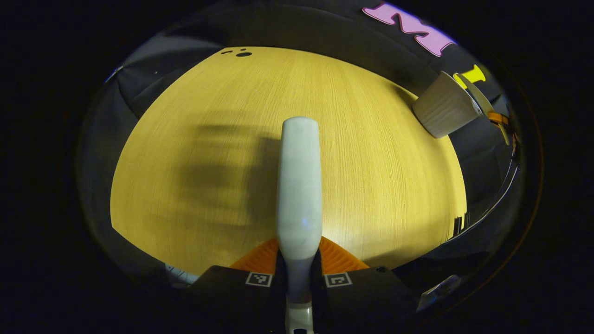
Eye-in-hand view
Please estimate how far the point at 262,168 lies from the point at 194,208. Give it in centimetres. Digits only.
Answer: 11.9
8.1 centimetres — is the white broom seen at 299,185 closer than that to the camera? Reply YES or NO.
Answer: NO
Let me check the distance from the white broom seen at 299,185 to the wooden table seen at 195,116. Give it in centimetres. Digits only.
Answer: 24.1
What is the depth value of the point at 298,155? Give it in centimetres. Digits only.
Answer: 12.7
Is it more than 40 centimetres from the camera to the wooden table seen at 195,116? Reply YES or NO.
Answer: NO
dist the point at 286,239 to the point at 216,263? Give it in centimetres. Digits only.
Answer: 13.5
